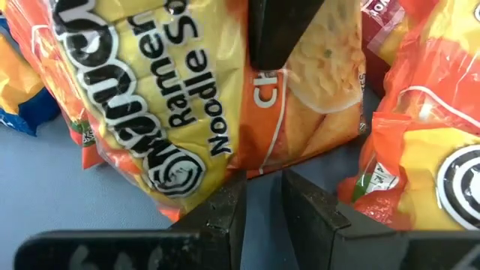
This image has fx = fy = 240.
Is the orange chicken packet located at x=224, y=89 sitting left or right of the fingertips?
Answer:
Left.
